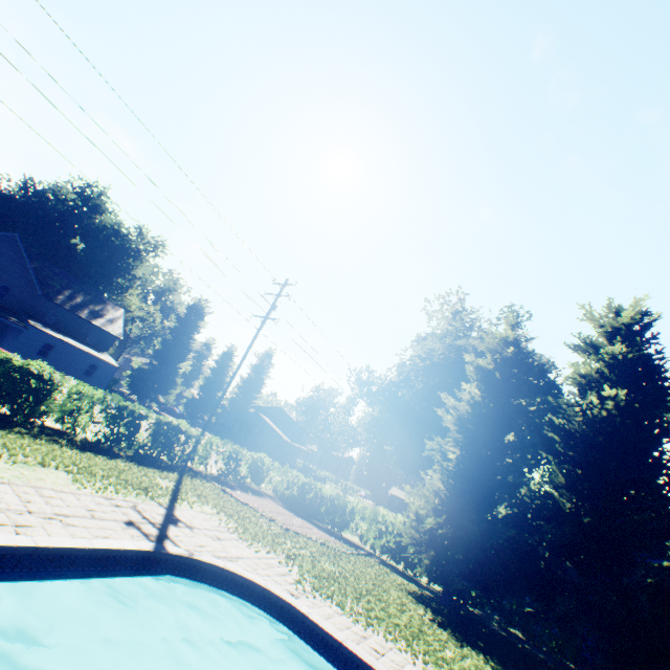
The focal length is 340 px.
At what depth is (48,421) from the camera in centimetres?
1227

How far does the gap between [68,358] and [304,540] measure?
126 ft

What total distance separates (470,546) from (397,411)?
62.6 ft

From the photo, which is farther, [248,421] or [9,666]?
[248,421]

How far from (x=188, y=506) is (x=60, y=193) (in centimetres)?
6617

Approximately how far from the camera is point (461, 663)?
297 inches

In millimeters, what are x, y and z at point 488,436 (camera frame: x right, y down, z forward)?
(6599, 4347, 14414)

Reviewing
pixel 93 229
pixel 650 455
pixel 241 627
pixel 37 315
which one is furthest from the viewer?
pixel 93 229

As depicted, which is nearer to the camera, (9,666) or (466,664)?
(9,666)

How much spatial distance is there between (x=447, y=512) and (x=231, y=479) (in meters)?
11.4

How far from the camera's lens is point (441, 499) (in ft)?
44.9

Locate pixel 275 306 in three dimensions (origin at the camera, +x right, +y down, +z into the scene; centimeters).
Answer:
(-370, -180, 2097)

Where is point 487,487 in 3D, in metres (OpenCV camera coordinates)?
(5.66, 5.66, 12.44)

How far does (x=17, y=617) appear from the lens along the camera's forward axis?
4695 millimetres

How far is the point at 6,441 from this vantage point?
328 inches

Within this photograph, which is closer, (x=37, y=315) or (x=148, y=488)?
(x=148, y=488)

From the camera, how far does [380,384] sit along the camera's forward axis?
33.1 m

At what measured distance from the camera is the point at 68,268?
4906 cm

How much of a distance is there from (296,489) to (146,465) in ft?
30.1

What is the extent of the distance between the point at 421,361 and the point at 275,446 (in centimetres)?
3791

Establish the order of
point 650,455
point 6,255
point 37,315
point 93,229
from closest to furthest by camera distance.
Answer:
point 650,455 → point 6,255 → point 37,315 → point 93,229

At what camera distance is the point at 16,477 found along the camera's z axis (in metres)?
6.68

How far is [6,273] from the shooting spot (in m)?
35.9
